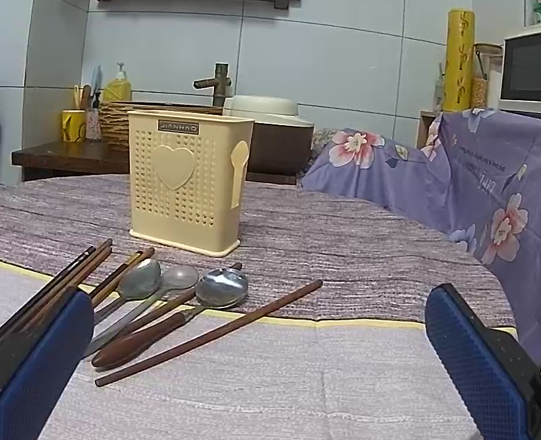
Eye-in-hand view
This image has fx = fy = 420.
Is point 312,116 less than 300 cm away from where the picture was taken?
Yes
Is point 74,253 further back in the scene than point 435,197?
No
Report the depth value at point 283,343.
31.3 cm
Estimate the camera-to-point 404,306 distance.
37.6 cm
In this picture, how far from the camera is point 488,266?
81.2 cm
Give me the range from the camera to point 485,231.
90.5 cm
